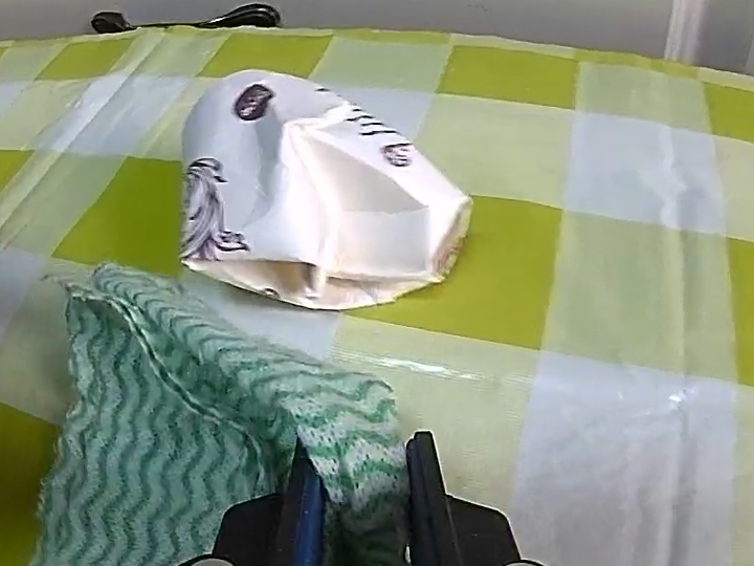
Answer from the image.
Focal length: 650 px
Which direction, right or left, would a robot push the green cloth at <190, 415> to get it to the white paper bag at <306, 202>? right
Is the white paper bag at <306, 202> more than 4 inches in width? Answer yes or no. no
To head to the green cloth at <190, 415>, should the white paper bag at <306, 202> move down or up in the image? down
